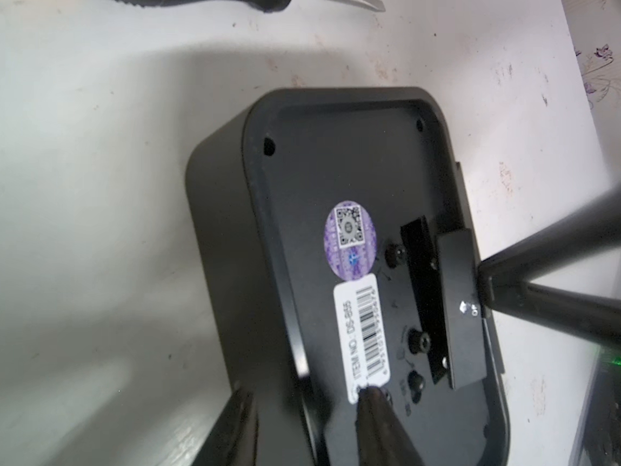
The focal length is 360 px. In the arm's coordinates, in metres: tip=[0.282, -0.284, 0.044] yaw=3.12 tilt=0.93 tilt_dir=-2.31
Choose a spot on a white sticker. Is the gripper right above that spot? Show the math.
White sticker: pixel (361, 331)
Where the gripper would land: (310, 403)
Gap right in the picture ≈ 0.020 m
Gap up in the picture ≈ 0.014 m
Picture right, in the arm's axes = (cos(yaw), sin(yaw)) = (cos(3.12), sin(3.12)) = (-1.000, 0.022)
Picture up, in the arm's axes = (-sin(yaw), cos(yaw)) = (-0.022, -1.000)
Move = gap right × picture right + gap up × picture up = 0.020 × (-1.000, 0.022) + 0.014 × (-0.022, -1.000) = (-0.020, -0.014) m
New position = tip + move = (0.282, -0.284) + (-0.020, -0.014) = (0.262, -0.298) m
Length of the move = √((-0.020)² + (-0.014)²) = 0.024 m
Lined up (within 0.02 m)? 0.024 ≥ 0.02, so no
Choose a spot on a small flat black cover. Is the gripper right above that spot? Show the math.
Small flat black cover: pixel (459, 317)
Where the gripper would land: (310, 403)
Gap right in the picture ≈ 0.065 m
Gap up in the picture ≈ 0.015 m
Picture right, in the arm's axes = (cos(yaw), sin(yaw)) = (cos(3.12), sin(3.12)) = (-1.000, 0.022)
Picture up, in the arm's axes = (-sin(yaw), cos(yaw)) = (-0.022, -1.000)
Move = gap right × picture right + gap up × picture up = 0.065 × (-1.000, 0.022) + 0.015 × (-0.022, -1.000) = (-0.065, -0.014) m
New position = tip + move = (0.282, -0.284) + (-0.065, -0.014) = (0.217, -0.298) m
Length of the move = √((-0.065)² + (-0.014)²) = 0.066 m
Lined up (within 0.02 m)? 0.066 ≥ 0.02, so no
